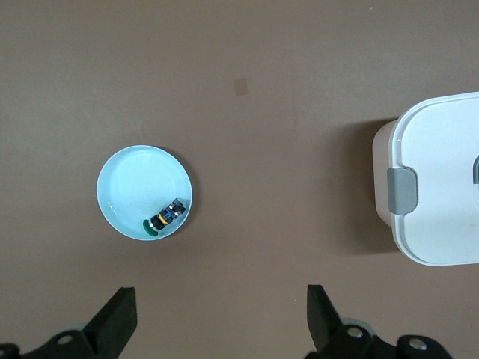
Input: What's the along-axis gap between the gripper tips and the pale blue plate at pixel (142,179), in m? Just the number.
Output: 0.402
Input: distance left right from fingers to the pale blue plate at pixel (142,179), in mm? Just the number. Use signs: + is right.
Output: -183
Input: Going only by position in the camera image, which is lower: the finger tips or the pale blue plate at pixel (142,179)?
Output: the finger tips
